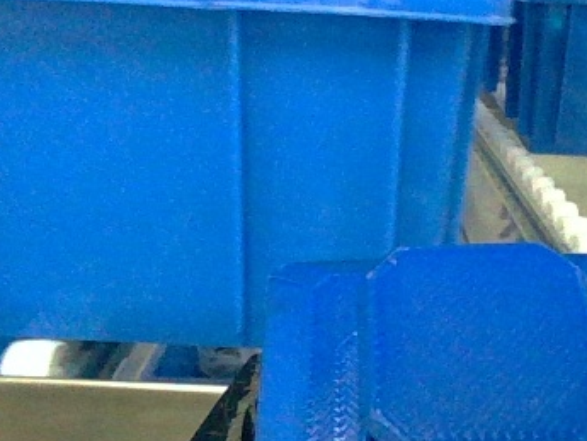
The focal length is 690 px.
The 3D distance between the spot at pixel (x=339, y=176) and the spot at pixel (x=383, y=269) comes to 21 cm.
The spot at pixel (x=409, y=140) lies at a distance from the spot at pixel (x=252, y=130) of about 6 cm.
Between the spot at pixel (x=417, y=79) and the spot at pixel (x=383, y=269), the nearer to the camera turns out to be the spot at pixel (x=383, y=269).
When the spot at pixel (x=439, y=22) and the spot at pixel (x=378, y=387) are compared by distance to the camera, the closer is the spot at pixel (x=378, y=387).
The 3D distance between the spot at pixel (x=439, y=22) and the spot at pixel (x=378, y=387) comes to 23 cm.
From the lens, the spot at pixel (x=252, y=130) is about 28 cm away.
